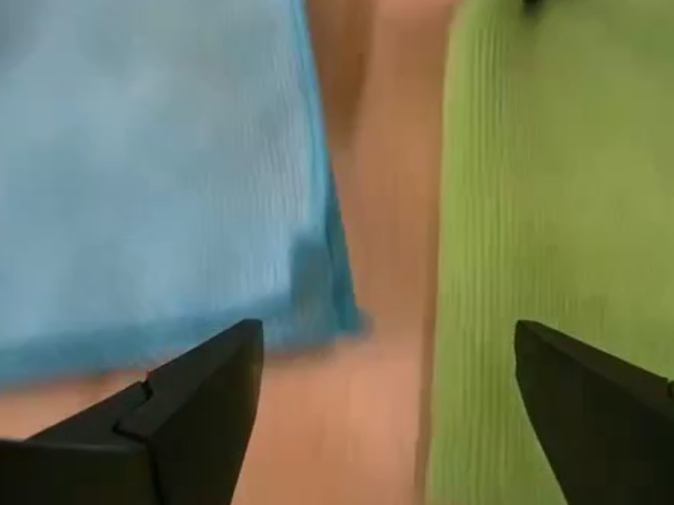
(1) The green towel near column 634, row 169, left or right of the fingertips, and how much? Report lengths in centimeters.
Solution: right by 9.1cm
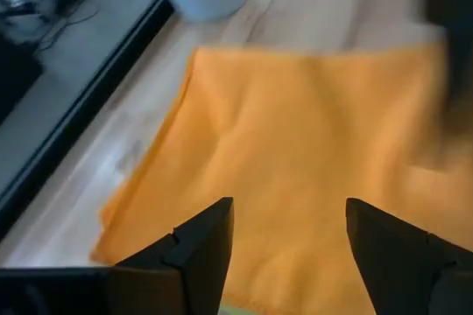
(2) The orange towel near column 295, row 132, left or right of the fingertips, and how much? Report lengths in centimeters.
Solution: right by 1.3cm
